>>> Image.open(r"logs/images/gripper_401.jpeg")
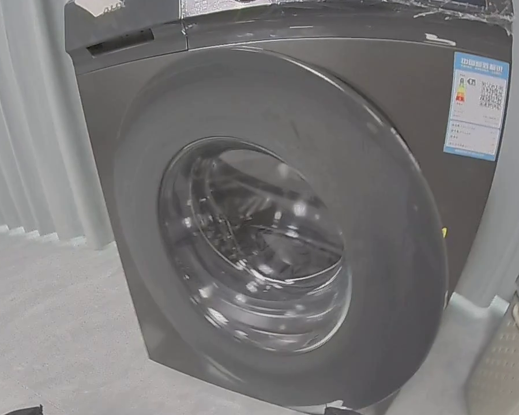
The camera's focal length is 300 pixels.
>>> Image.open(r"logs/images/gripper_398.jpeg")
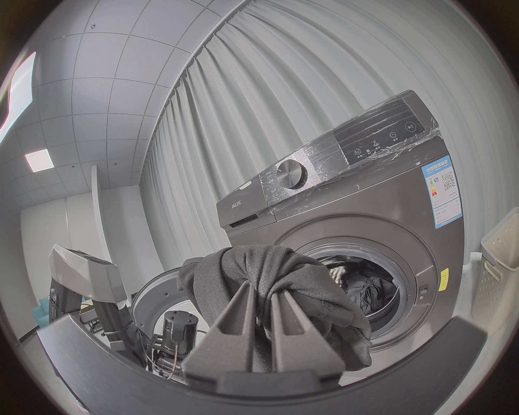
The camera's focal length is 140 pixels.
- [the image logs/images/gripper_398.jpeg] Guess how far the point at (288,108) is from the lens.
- 75.2 cm.
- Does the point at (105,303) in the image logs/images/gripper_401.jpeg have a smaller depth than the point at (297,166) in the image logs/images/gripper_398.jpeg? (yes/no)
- No.
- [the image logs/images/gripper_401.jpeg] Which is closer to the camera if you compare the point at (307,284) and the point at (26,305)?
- The point at (307,284).
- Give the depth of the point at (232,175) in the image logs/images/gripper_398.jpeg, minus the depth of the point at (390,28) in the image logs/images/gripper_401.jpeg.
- 78.5 cm.
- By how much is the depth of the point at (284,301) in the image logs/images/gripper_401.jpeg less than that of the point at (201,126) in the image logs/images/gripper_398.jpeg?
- 71.0 cm.
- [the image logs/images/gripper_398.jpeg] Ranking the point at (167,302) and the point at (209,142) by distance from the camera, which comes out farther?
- The point at (209,142).
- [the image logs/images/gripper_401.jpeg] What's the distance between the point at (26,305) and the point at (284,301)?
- 101.0 cm.
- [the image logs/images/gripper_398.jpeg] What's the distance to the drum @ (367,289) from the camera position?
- 33.3 cm.
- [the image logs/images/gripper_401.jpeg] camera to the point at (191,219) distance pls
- 51.5 cm.
